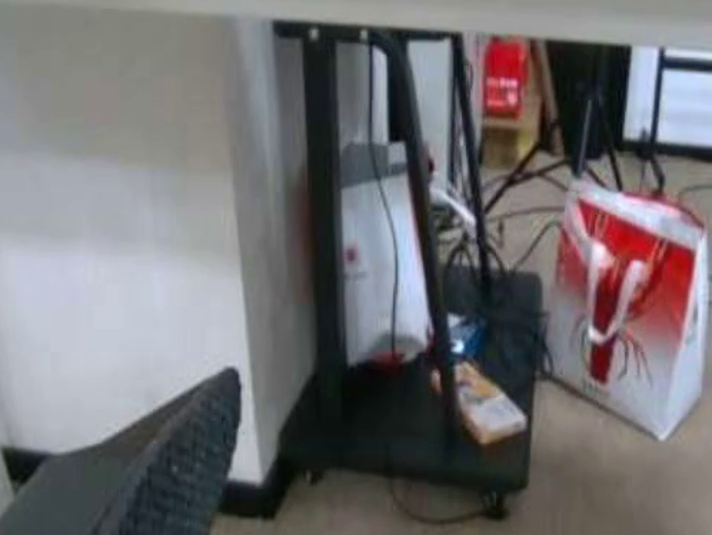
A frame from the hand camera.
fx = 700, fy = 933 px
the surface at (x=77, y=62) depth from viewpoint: 1.000 m
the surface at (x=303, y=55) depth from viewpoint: 1.079 m
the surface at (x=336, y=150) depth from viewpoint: 1.122 m
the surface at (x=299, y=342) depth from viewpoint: 1.227 m
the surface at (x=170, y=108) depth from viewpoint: 0.979 m
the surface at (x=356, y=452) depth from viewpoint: 1.144 m
